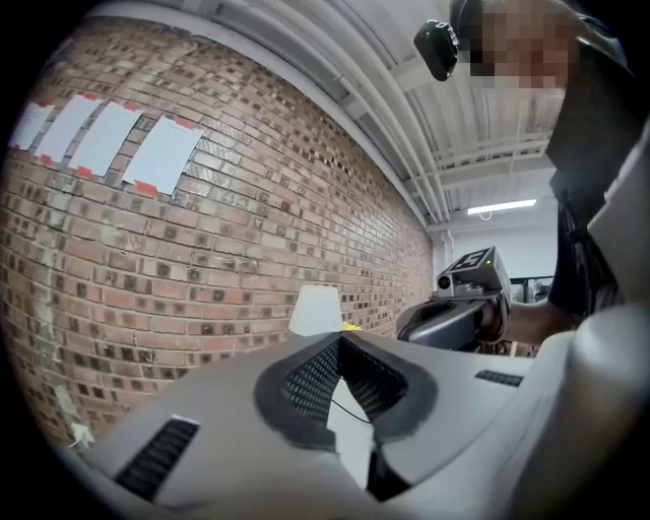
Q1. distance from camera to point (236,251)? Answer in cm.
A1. The image puts point (236,251) at a depth of 52cm.

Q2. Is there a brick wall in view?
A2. Yes, there is.

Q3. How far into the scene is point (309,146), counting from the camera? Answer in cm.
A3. Point (309,146) sits 80cm from the camera.

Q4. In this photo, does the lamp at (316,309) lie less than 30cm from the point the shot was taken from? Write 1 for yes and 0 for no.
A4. 0

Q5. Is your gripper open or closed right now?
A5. It looks open.

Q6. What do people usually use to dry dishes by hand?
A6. A dish towel.

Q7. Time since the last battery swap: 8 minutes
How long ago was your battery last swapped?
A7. My battery was last swapped 8 minutes ago.

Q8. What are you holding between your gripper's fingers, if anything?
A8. Nothing that I can see.

